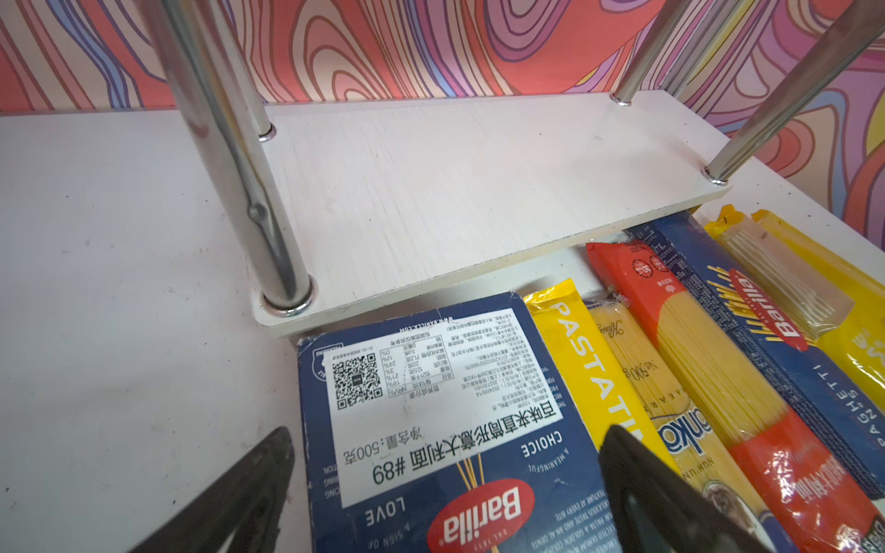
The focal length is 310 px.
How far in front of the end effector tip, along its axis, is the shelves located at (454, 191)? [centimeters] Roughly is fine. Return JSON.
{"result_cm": 21}
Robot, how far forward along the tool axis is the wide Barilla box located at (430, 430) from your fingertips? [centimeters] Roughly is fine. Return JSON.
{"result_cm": 4}
